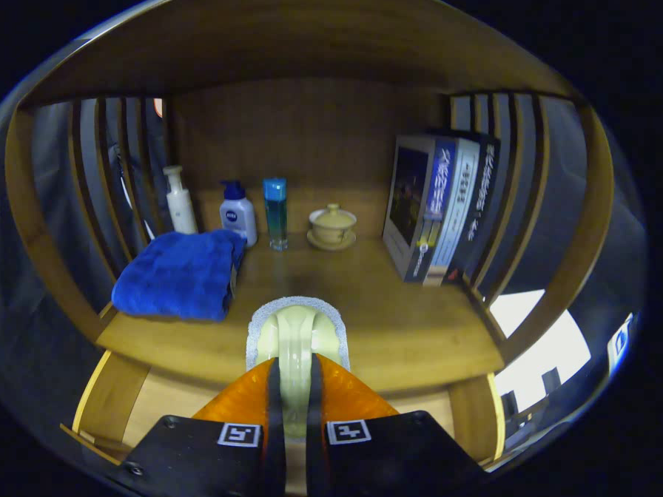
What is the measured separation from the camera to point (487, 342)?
25.6 cm

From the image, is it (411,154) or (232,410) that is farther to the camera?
(411,154)

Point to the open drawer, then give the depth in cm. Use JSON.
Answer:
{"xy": [162, 409], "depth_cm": 21.2}

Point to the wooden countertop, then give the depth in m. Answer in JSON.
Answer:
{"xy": [407, 334], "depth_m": 0.277}

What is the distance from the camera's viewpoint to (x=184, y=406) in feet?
0.757

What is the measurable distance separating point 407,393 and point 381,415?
0.313 meters

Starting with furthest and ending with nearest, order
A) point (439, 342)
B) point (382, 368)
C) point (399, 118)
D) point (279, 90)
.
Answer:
point (399, 118)
point (279, 90)
point (439, 342)
point (382, 368)

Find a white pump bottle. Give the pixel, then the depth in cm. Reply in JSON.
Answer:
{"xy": [179, 201], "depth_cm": 37.6}

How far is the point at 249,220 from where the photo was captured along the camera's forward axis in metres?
0.424

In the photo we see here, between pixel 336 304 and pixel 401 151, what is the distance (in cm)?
31.7

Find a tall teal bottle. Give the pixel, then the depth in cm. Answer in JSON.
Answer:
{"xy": [275, 212], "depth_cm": 41.4}

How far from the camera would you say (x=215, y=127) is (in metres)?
0.383

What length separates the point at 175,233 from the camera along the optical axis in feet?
1.196

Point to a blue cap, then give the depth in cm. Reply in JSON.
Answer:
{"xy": [234, 190], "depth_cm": 39.1}

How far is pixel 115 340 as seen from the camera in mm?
197

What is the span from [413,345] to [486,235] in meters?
0.215

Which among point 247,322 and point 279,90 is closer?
point 247,322

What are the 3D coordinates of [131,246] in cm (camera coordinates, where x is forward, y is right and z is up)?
(29.1, -31.6, 0.9)

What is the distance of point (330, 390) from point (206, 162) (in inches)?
19.72

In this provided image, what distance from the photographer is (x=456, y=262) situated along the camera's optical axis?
354 millimetres

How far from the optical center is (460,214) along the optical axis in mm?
310

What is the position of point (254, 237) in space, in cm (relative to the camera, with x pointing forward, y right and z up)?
(44.9, -14.8, 2.5)

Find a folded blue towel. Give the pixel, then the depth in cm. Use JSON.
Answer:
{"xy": [181, 275], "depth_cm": 26.0}
